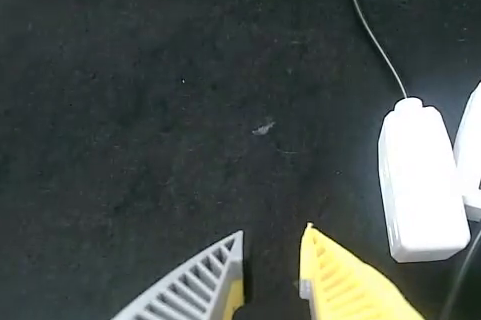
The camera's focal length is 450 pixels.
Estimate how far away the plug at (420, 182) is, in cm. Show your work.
True size ≈ 5.3 cm
Edge pixels: (408, 98), (432, 260)
Size in the image = √((432 - 408)² + (260 - 98)²) = 164 px
Distance from the camera = focal length · true size / size in the image = 450 · 5.3 / 164 = 14.5 cm
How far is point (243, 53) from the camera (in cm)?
18.7
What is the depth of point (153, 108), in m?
0.18
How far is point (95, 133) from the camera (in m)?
0.18
